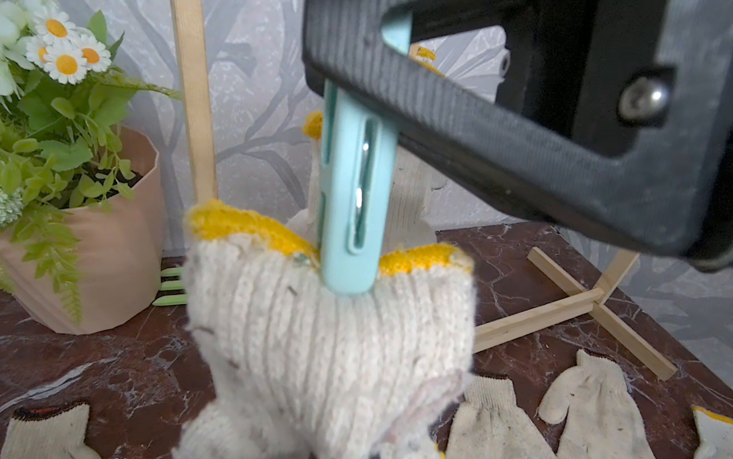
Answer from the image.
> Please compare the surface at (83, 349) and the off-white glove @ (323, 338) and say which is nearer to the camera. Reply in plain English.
When the surface at (83, 349) and the off-white glove @ (323, 338) are compared by distance to the camera, the closer is the off-white glove @ (323, 338).
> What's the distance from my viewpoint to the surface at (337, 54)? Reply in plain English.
The surface at (337, 54) lies at roughly 73 millimeters from the camera.
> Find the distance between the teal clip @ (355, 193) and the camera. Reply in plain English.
The teal clip @ (355, 193) appears at a camera distance of 85 millimeters.
